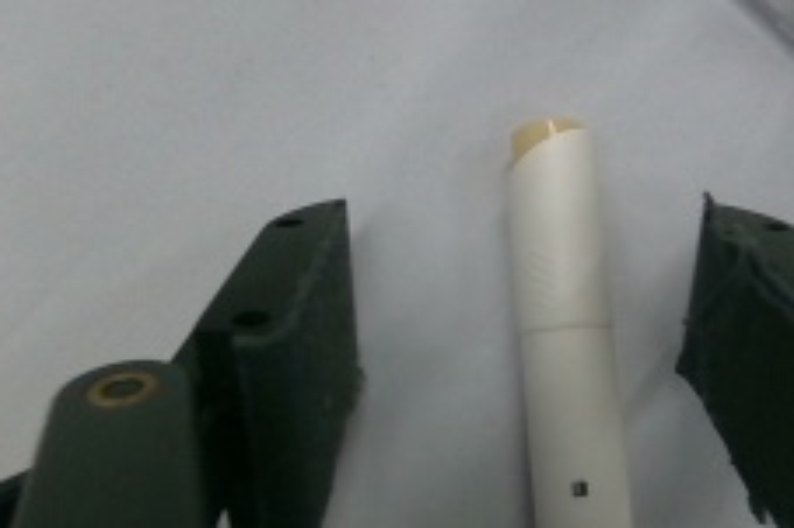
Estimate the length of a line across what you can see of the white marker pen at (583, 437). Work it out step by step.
Physical span: about 1.3 cm
Edges: (527, 443), (624, 434)
Span in pixels = sqrt((624 - 527)^2 + (443 - 434)^2) = 97 px
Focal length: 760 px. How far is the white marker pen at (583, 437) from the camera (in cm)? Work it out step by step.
Distance from the camera = focal length * physical span / span in pixels = 760 * 1.3 / 97 = 10.2 cm
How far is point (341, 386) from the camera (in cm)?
8.9
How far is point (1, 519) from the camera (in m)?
0.066
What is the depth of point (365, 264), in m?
0.108
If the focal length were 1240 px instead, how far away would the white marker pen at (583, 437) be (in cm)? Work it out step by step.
Distance from the camera = focal length * physical span / span in pixels = 1240 * 1.3 / 97 = 16.6 cm
